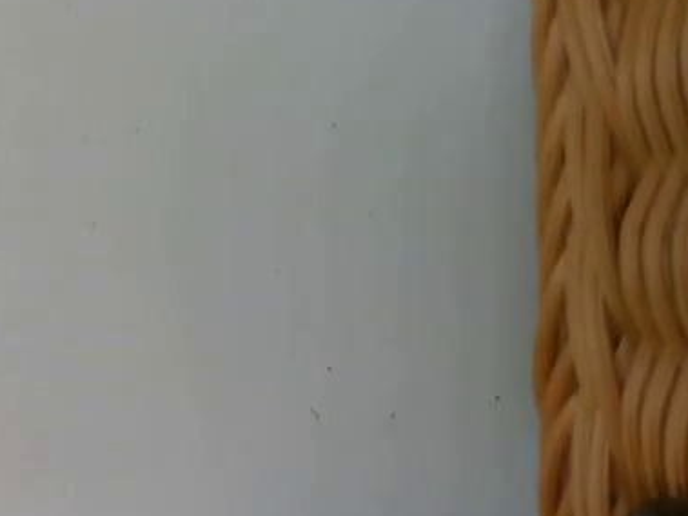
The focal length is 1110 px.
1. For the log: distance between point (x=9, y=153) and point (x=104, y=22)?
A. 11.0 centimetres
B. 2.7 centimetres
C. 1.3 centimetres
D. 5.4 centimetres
B
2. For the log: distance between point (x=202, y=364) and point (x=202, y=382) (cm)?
0.3 centimetres.
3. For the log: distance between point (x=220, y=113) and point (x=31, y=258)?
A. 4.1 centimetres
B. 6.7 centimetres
A
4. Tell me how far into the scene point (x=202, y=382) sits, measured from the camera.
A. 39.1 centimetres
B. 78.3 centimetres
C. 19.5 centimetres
C
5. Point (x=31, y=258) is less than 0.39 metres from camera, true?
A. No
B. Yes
B
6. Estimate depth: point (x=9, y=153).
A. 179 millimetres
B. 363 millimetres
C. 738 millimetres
A
